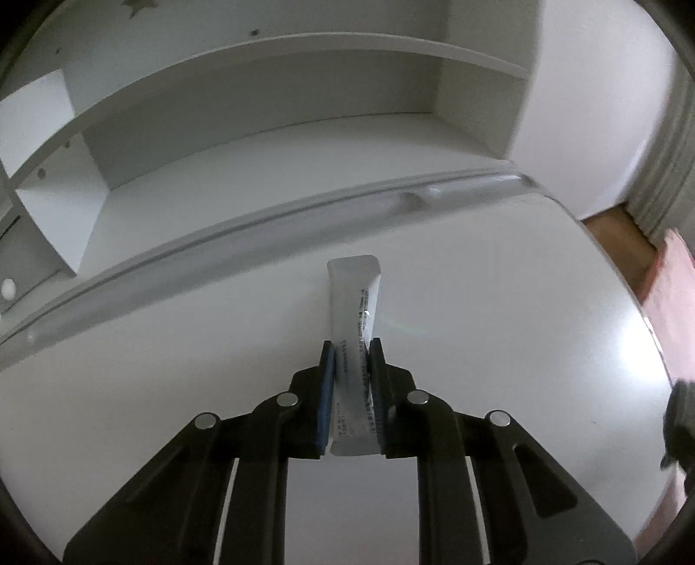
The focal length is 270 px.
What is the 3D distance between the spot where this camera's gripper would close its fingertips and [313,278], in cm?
5.0

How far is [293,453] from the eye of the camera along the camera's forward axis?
0.064 m

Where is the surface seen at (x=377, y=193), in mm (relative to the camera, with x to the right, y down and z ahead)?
(23, -72, 207)

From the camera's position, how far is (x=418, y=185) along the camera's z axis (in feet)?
0.705

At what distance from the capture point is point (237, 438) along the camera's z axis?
6.6 cm

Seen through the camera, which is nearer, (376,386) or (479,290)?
(376,386)

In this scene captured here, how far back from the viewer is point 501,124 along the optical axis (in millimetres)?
236

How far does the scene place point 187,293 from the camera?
0.489ft

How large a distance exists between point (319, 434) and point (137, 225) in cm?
24.1

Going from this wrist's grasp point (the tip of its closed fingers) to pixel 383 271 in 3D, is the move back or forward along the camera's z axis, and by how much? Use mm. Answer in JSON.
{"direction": "forward", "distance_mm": 31}

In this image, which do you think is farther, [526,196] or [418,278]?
[526,196]

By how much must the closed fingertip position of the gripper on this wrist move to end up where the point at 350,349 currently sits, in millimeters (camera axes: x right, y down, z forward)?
(1, -4, -9)

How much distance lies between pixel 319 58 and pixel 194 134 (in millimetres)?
168

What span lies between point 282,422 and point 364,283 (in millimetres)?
91

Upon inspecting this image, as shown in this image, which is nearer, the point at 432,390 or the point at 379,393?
the point at 379,393

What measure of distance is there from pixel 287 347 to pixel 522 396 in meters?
0.134

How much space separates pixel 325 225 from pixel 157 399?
0.515ft

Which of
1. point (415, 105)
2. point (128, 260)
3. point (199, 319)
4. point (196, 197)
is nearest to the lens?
point (199, 319)

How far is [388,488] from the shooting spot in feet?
0.309

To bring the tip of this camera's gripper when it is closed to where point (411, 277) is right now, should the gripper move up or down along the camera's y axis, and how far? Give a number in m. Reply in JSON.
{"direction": "up", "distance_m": 0.038}

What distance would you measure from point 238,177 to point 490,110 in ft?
0.971

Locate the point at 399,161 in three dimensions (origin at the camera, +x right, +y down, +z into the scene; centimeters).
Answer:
(5.0, -11.8, 23.8)

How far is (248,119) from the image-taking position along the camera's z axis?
0.840 ft

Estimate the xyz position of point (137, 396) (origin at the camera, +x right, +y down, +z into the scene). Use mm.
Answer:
(-123, 66, 109)

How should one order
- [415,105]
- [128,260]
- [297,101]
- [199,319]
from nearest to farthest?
[199,319] → [128,260] → [297,101] → [415,105]

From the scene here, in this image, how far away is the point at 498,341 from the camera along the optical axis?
0.136 m

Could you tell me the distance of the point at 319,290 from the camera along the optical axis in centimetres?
15.4
